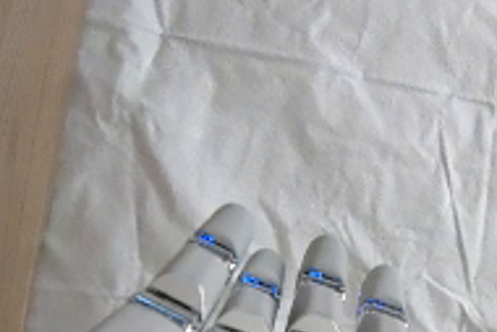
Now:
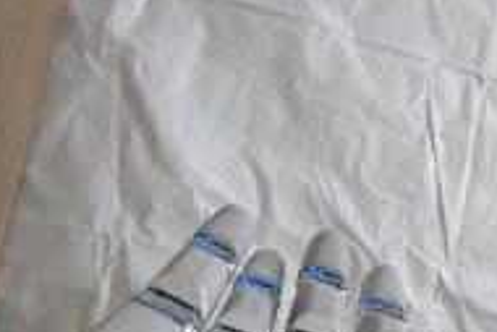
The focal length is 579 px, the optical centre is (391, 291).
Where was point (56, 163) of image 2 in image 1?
[73, 229]
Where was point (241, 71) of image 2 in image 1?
[253, 121]
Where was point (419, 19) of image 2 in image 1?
[427, 53]
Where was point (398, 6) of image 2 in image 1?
[405, 41]
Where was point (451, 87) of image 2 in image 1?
[462, 118]
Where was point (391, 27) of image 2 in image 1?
[399, 63]
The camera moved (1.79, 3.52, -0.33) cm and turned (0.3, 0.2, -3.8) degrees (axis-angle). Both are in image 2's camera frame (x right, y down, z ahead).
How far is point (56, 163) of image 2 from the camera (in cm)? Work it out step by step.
In image 1: (73, 229)
Lens distortion: small, but non-square pixels can throw off triangulation
Depth by eye ~ 46.2 cm
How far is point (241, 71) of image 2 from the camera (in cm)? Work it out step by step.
In image 1: (253, 121)
Lens distortion: small, but non-square pixels can throw off triangulation
Depth by eye ~ 49.6 cm
